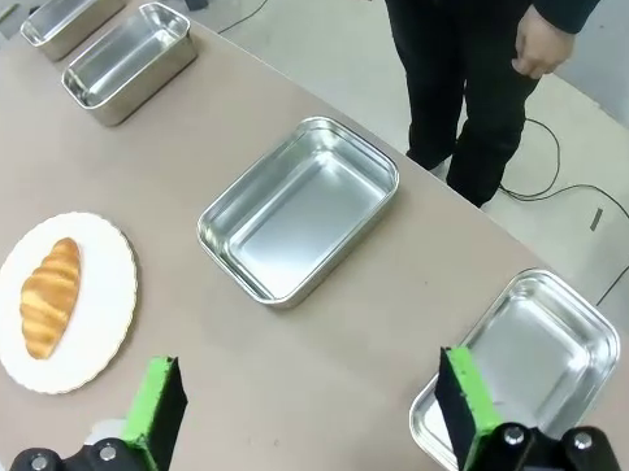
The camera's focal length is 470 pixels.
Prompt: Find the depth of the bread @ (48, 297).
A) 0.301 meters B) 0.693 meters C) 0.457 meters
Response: C) 0.457 meters

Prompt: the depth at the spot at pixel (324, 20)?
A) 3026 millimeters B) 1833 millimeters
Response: B) 1833 millimeters

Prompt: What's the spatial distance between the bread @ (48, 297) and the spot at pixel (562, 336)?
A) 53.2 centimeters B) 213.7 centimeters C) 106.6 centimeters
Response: A) 53.2 centimeters

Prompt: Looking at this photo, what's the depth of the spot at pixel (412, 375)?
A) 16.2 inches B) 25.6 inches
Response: A) 16.2 inches

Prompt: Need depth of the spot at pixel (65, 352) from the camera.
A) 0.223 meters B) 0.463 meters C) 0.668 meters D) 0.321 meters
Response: B) 0.463 meters

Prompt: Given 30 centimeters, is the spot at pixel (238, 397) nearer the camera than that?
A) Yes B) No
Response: B) No

